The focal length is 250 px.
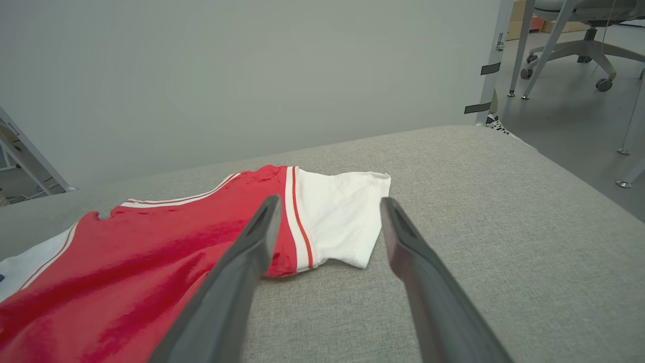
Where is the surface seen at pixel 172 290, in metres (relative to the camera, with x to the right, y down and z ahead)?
(-0.124, 0.091, 0.200)

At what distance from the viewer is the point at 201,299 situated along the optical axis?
6.0 cm

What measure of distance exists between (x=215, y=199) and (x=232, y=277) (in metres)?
0.257

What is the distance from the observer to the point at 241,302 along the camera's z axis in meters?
0.067

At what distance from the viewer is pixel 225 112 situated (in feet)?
1.944

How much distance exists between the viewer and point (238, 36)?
1.637ft

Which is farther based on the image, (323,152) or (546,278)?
(323,152)

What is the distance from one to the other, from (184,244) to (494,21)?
687mm

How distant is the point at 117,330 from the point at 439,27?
2.213 feet

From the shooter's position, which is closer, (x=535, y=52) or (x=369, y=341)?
(x=369, y=341)

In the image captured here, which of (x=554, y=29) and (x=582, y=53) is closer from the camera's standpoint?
(x=554, y=29)

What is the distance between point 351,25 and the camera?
498 millimetres

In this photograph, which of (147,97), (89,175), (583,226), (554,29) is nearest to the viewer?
(583,226)

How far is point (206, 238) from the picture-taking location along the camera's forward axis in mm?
247

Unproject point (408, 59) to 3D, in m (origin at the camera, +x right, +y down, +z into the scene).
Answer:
(0.191, -0.266, 0.541)

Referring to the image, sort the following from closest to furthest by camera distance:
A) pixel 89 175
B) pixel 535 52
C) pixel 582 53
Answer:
pixel 89 175
pixel 582 53
pixel 535 52

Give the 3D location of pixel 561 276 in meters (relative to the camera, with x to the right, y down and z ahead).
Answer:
(0.186, 0.074, 0.184)

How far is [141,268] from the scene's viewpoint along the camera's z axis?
0.758 ft

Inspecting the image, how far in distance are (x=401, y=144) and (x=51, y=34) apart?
73.4cm

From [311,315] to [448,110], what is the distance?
1.989 feet

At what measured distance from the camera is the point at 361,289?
0.195 meters

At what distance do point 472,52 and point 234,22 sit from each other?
20.10 inches

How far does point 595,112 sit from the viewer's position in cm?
106.5
